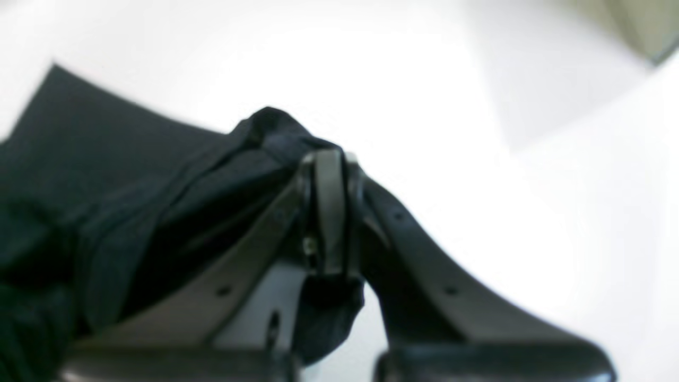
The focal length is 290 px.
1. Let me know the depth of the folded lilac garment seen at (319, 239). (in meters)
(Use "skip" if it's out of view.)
skip
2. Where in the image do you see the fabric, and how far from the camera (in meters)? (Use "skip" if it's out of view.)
(133, 201), 0.202 m
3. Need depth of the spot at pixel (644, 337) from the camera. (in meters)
0.192
